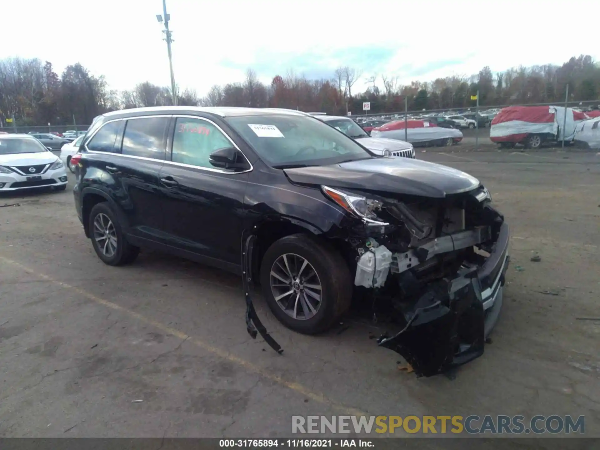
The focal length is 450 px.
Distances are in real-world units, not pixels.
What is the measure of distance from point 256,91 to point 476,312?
52.6 meters

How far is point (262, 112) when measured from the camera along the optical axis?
16.3 ft

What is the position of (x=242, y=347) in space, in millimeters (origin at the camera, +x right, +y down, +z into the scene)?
(-475, 1016, 3785)

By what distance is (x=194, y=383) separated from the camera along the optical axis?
328 cm

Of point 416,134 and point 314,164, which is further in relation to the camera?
point 416,134

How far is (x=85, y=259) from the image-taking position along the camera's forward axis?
6234 mm

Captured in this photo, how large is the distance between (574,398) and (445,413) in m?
0.87

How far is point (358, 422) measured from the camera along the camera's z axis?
2.85m

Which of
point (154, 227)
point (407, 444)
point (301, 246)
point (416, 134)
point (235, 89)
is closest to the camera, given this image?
point (407, 444)

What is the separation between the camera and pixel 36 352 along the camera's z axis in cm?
379

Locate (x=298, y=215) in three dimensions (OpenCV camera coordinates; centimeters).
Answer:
(-1, -7, 364)

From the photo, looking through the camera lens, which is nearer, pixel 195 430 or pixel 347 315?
pixel 195 430

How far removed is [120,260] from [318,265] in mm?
3209

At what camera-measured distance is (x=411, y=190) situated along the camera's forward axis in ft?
11.4

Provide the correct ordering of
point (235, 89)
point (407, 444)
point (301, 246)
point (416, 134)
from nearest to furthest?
point (407, 444), point (301, 246), point (416, 134), point (235, 89)

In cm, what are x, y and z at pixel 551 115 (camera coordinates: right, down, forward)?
(1073, -467, 1942)

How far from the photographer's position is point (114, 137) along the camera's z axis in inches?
219

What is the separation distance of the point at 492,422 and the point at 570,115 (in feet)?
66.8

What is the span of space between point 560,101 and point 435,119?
10797 millimetres

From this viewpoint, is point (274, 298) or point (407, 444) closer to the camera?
point (407, 444)

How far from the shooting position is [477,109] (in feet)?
66.1

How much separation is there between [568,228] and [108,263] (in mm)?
6632

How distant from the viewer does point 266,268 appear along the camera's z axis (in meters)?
3.99
